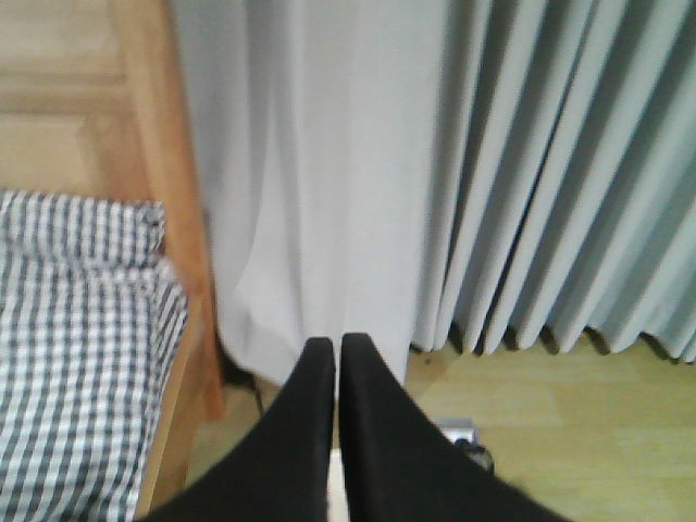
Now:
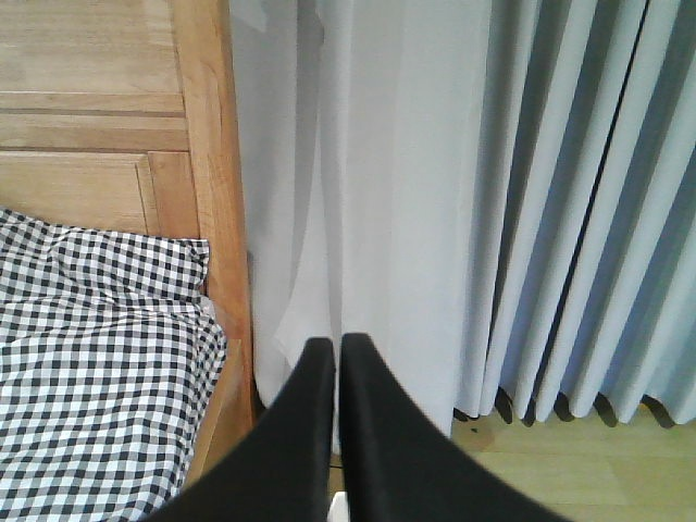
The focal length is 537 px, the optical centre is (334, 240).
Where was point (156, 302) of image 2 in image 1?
[111, 270]
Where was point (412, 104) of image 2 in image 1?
[369, 62]
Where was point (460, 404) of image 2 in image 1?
[415, 340]
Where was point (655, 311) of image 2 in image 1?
[599, 254]
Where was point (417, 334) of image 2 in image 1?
[373, 286]
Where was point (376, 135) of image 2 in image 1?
[332, 95]
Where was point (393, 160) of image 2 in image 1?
[349, 119]
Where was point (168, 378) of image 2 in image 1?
[127, 354]
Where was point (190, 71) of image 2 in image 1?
[130, 33]
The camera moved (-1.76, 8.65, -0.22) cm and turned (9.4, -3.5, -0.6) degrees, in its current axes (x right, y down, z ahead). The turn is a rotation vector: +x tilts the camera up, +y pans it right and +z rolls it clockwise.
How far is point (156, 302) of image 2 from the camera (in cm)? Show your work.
Same point in image 1: (111, 270)
Lens distortion: small
With the camera's turn undone = (111, 270) rotated by (-9.4, 3.5, 0.6) degrees = (143, 356)
Shift in y = 356 − 302 = 54 px
Pixels from centre = 356 − 240 = 116 px
Depth = (focal length × move down − pixels from centre × move ahead) / shift = (537 × 8.65 − 116 × (-0.22)) / 54 = (4645.05 − (-25.52)) / 54 = 4670.57 / 54 = 86.5 cm
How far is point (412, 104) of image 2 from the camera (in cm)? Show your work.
Same point in image 1: (369, 62)
Lens distortion: small
With the camera's turn undone = (369, 62) rotated by (-9.4, 3.5, 0.6) degrees = (402, 155)
Shift in y = 155 − 104 = 51 px
Pixels from centre = 155 − 240 = -85 px
Depth = (focal length × move down − pixels from centre × move ahead) / shift = (537 × 8.65 − (-85) × (-0.22)) / 51 = (4645.05 − 18.7) / 51 = 4626.35 / 51 = 90.7 cm
